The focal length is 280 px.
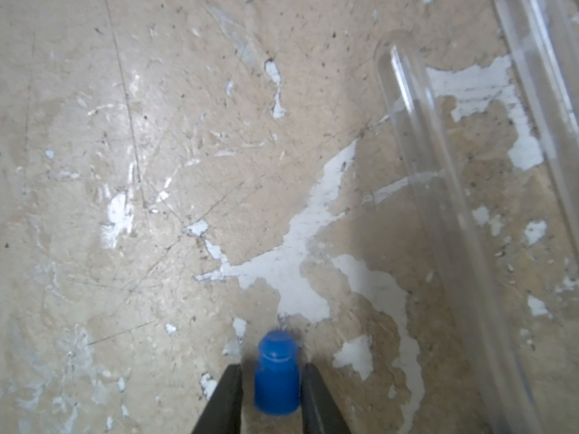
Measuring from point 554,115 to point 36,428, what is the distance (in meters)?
0.217

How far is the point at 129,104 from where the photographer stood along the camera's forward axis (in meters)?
0.092

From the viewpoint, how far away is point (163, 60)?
0.303 ft

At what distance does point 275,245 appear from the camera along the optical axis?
0.325 feet

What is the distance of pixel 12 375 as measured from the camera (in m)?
0.092

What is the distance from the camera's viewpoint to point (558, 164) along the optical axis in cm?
10.7

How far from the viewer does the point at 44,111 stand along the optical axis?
89 millimetres

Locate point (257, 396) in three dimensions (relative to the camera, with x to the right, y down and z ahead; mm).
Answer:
(-11, 56, 90)

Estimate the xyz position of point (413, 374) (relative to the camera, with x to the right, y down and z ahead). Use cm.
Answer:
(4.6, 5.6, 10.6)

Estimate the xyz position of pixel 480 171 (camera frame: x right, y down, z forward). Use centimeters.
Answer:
(6.8, -1.5, 10.5)

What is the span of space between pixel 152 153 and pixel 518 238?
5.31 inches

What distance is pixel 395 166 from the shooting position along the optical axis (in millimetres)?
102

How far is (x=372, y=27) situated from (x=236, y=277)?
0.308ft

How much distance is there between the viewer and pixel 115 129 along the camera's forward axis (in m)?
0.092

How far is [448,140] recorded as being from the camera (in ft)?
0.337

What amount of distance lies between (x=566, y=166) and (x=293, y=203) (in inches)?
3.90

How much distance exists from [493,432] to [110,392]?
0.147 meters

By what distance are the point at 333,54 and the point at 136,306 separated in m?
0.109
